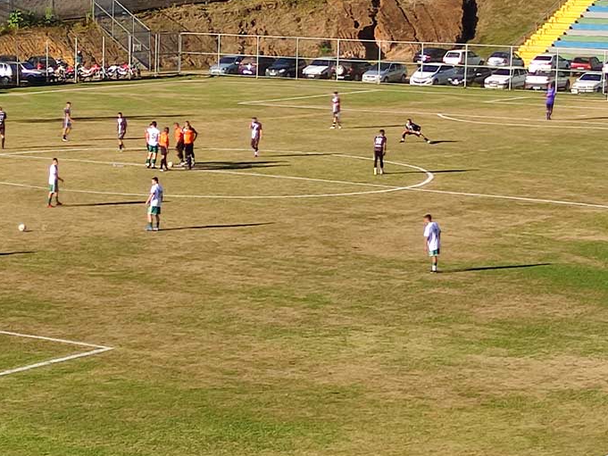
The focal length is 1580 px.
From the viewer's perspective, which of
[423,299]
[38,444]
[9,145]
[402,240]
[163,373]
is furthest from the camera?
[9,145]

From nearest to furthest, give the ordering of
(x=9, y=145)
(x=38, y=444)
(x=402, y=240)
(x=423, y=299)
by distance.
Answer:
1. (x=38, y=444)
2. (x=423, y=299)
3. (x=402, y=240)
4. (x=9, y=145)

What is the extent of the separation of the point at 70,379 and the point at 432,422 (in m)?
6.80

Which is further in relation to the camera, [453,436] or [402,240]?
[402,240]

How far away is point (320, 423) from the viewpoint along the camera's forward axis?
2701 centimetres

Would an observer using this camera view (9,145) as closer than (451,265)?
No

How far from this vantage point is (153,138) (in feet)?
189

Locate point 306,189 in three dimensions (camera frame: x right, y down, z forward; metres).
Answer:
(0.08, -1.30, 53.78)

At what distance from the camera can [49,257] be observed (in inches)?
1600

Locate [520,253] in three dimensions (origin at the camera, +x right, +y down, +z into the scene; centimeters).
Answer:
(575, 69, 4330)

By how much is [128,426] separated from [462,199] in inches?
1085

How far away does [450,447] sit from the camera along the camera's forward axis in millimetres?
25903

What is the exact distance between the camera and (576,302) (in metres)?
37.4

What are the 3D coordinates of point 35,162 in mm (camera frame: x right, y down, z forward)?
(-10036, -2438, 58663)

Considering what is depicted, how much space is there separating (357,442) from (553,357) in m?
7.39

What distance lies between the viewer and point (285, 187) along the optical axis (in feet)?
177

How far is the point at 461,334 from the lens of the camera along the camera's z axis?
111ft

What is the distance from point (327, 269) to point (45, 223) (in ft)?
31.6

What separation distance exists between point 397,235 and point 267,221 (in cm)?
411

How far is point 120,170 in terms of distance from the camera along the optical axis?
188 feet

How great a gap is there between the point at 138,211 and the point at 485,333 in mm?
16922

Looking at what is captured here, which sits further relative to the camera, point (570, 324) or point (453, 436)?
point (570, 324)

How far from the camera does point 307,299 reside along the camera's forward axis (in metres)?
36.9
